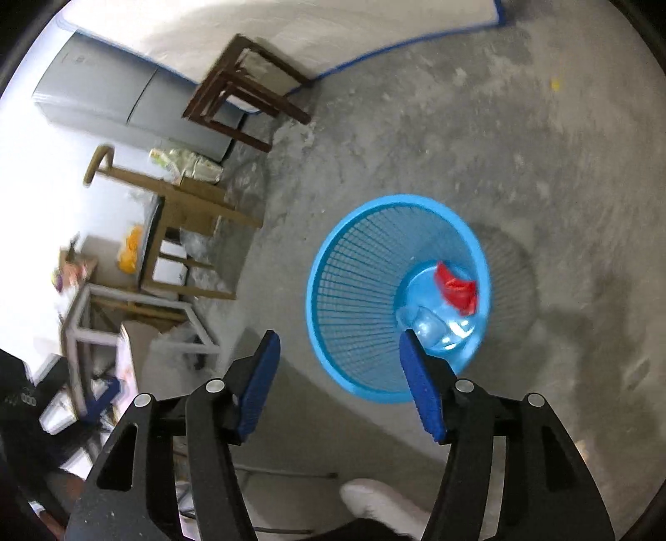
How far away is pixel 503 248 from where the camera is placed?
40.4 cm

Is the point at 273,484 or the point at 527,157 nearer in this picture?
the point at 527,157

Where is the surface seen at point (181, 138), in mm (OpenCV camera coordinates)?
(-924, -789, 1137)

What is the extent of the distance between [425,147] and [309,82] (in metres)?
0.86

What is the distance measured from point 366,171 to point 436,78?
37.4 cm

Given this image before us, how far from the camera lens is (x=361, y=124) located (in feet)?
2.32

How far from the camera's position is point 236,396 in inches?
2.80

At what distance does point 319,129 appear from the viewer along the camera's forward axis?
2.780ft

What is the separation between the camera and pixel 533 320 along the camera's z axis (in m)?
0.35

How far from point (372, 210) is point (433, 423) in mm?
314

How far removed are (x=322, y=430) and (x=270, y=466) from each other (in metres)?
0.35

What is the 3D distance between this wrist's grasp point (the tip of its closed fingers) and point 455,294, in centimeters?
28.5

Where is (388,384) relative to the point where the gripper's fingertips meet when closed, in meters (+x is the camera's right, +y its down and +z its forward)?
(0.059, 0.099, 0.163)

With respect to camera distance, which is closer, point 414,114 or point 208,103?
point 414,114

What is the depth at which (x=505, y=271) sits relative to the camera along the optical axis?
0.40 metres

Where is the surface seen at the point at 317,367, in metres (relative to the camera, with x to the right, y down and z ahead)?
(-0.059, 0.245, 0.643)

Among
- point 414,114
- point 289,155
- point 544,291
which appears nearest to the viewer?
point 544,291

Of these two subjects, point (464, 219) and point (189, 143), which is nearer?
point (464, 219)

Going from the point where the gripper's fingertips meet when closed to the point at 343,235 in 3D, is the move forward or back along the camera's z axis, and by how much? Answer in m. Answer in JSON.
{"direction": "forward", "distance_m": 0.236}

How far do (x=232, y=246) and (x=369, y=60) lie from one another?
1.00 metres

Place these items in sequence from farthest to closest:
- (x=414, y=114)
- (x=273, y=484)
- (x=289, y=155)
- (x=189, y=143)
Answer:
1. (x=189, y=143)
2. (x=289, y=155)
3. (x=273, y=484)
4. (x=414, y=114)

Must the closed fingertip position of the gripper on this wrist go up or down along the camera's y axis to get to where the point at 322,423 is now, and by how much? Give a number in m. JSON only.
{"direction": "down", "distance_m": 0.359}

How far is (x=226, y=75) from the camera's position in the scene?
0.58 m

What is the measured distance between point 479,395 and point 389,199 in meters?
0.30

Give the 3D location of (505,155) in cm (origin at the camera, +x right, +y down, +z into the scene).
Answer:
(34.4, -24.7, 41.1)

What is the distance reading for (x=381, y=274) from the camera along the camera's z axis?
0.41 m

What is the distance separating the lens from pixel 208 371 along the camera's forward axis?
1.03 metres
